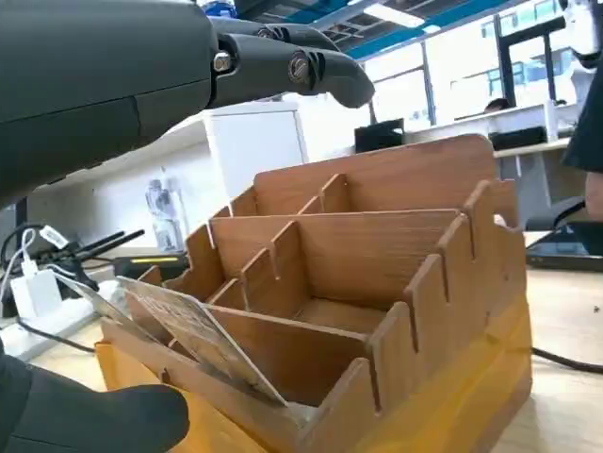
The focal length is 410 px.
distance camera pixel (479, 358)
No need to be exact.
approx. 17 cm
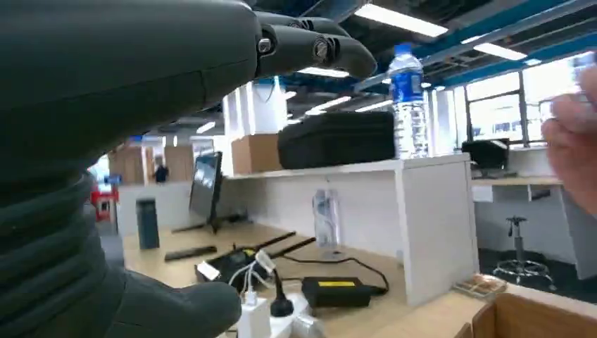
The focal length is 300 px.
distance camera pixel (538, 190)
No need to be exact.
approx. 198 cm
